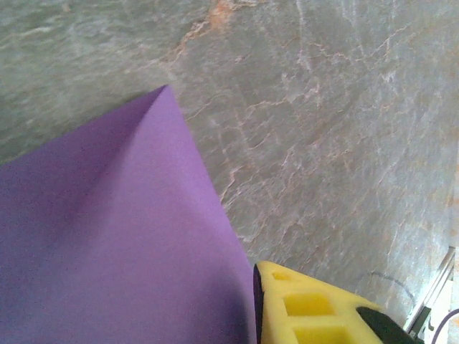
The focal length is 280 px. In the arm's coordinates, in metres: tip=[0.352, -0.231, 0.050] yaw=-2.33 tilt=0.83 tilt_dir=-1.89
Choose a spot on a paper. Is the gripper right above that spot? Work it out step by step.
Paper: at (107, 236)
Spot straight below the gripper: (194, 258)
Offset right in the picture ≈ -0.030 m
Offset up in the picture ≈ 0.016 m
Picture right, in the arm's axes = (cos(yaw), sin(yaw)) = (cos(-2.33), sin(-2.33)) = (-0.688, -0.725)
Picture up, in the arm's axes = (-sin(yaw), cos(yaw)) = (0.725, -0.688)
Move = offset right * picture right + offset up * picture up = -0.030 * (-0.688, -0.725) + 0.016 * (0.725, -0.688) = (0.032, 0.011) m
New position = tip + move = (0.352, -0.231) + (0.032, 0.011) = (0.384, -0.220) m
Length of the move = sqrt(0.032^2 + 0.011^2) = 0.034 m
Lined up (within 0.02 m)? 0.034 >= 0.02, so no
